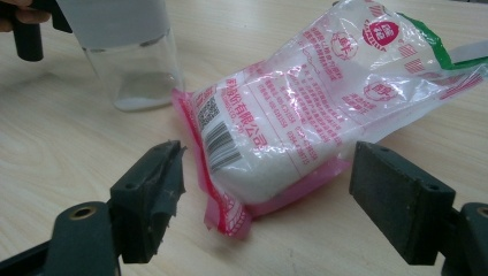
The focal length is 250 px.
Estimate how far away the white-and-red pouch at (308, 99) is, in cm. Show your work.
Actual span ≈ 18.9 cm
Edges: (198, 171), (422, 25)
Apparent span = √((422 - 198)² + (171 - 25)²) = 267 px
Distance = focal length · actual span / apparent span = 250 · 18.9 / 267 = 17.7 cm
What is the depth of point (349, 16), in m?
0.176
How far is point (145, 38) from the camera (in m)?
0.211
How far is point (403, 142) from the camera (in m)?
0.205
